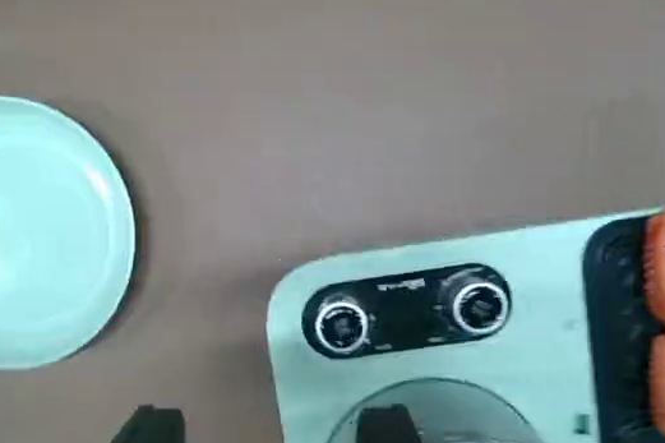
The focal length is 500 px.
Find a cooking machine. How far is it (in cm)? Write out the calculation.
Location: (429, 338)
Opposite edges: (285, 441), (647, 389)
Span in the image = sqrt((647 - 285)^2 + (441 - 389)^2) = 366 px
Actual span: about 23.9 cm
Depth = focal length * actual span / span in the image = 500 * 23.9 / 366 = 32.7 cm
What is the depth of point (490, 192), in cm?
36.2
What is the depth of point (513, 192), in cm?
36.1
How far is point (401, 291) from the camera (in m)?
0.317
